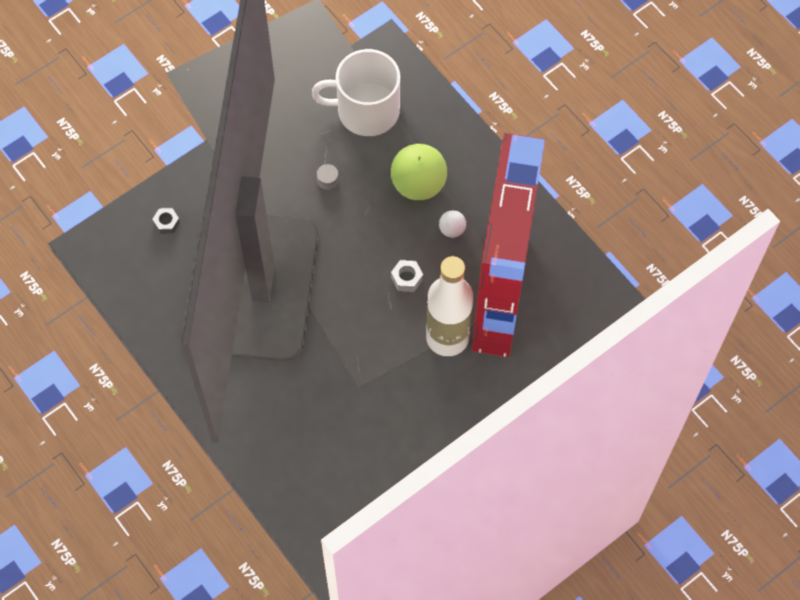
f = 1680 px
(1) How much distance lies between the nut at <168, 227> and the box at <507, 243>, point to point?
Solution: 1.8 feet
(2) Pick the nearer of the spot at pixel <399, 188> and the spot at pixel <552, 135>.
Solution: The spot at pixel <399, 188>
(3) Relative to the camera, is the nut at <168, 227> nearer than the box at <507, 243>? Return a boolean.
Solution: False
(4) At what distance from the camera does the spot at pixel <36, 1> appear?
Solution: 11.5 feet
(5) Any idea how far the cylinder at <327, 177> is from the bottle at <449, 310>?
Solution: 1.1 feet
